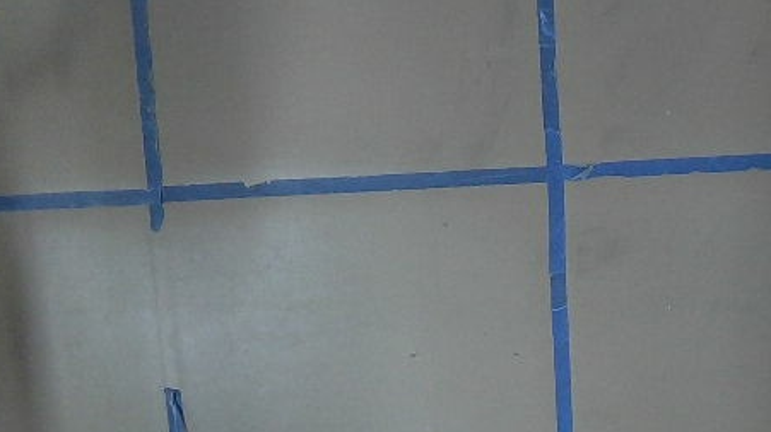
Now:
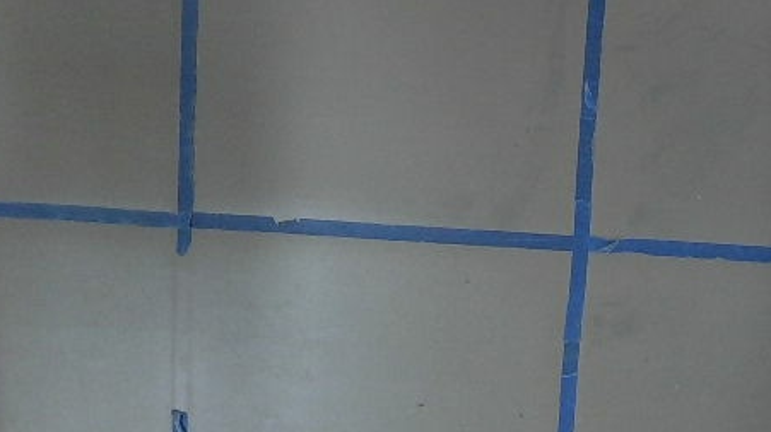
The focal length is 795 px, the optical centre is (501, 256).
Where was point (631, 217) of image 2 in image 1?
[602, 141]
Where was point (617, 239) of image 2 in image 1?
[591, 165]
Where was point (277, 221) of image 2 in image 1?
[248, 185]
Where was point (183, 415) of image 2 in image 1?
[176, 393]
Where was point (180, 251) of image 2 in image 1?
[154, 228]
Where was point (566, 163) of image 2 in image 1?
[530, 93]
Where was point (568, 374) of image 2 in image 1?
[558, 307]
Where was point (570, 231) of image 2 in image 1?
[542, 162]
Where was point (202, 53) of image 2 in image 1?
[153, 25]
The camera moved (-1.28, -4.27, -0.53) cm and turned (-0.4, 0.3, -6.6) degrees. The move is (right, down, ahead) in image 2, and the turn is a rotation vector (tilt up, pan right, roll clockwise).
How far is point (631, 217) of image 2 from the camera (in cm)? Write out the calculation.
Match in image 1: (602, 141)
Lens distortion: small
Without the rotation = (602, 141) rotated by (0.4, -0.3, 6.6) degrees = (611, 148)
Shift in y = 148 - 217 = -69 px
Pixels from centre = 148 - 256 = -108 px
Depth = (focal length · move down - pixels from centre · move ahead) / shift = (795 · (-4.27) - (-108) · (-0.53)) / (-69) = (-3394.65 - 57.24) / (-69) = -3451.89 / (-69) = 50.0 cm
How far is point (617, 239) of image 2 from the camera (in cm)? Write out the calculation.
Match in image 1: (591, 165)
Lens distortion: small
Without the rotation = (591, 165) rotated by (0.4, -0.3, 6.6) degrees = (597, 170)
Shift in y = 170 - 239 = -69 px
Pixels from centre = 170 - 256 = -86 px
Depth = (focal length · move down - pixels from centre · move ahead) / shift = (795 · (-4.27) - (-86) · (-0.53)) / (-69) = (-3394.65 - 45.58) / (-69) = -3440.23 / (-69) = 49.9 cm
